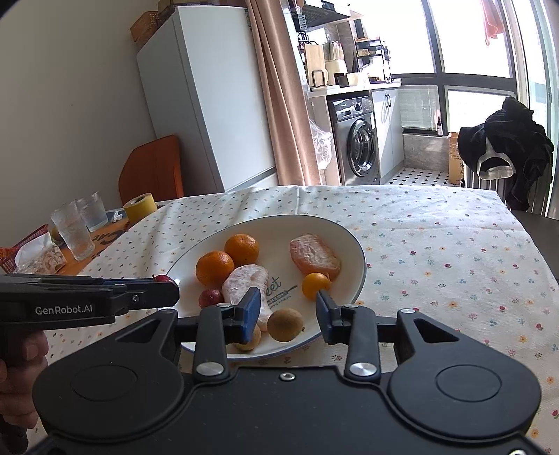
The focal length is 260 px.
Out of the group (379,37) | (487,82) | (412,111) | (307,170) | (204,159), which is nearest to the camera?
(204,159)

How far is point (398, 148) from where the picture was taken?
7.888 feet

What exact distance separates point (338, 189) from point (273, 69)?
0.932 metres

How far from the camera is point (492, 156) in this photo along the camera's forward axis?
2.556 ft

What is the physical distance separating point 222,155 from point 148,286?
98.8 centimetres

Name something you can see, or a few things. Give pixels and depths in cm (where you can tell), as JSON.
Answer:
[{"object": "snack packet", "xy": [38, 257]}, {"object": "kumquat", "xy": [315, 285]}, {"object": "brown kiwi", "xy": [285, 324], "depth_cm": 14.0}, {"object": "small red fruit", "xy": [210, 298]}, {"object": "white plate", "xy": [279, 228], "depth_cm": 32.7}, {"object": "yellow tape roll", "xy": [141, 209], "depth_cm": 54.6}]

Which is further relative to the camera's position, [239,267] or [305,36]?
[305,36]

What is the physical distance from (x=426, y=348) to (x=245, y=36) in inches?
52.75

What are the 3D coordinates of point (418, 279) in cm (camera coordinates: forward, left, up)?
(23.8, -13.3, -4.9)

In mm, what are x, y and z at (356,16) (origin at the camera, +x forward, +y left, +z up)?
(1903, -705, 2165)

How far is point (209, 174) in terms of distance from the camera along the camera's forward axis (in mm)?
1086

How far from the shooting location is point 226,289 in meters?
0.244

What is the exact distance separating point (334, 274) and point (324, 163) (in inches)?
53.22

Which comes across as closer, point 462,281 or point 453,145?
point 462,281

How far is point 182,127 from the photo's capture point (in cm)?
106.1

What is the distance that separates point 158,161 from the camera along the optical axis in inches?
43.52

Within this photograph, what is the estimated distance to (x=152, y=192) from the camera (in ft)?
3.722

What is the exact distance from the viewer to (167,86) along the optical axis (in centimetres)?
98.4
